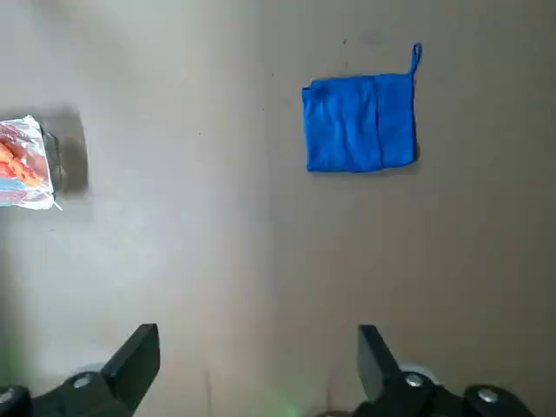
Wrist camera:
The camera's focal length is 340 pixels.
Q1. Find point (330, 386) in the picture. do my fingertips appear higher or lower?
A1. Higher.

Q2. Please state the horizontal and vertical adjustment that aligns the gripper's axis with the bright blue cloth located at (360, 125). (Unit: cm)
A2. Right by 13.5 centimeters and up by 14.4 centimeters.

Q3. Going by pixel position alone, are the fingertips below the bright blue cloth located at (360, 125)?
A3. Yes.

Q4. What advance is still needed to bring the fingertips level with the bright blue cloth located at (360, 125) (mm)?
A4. Roughly 396 millimeters.

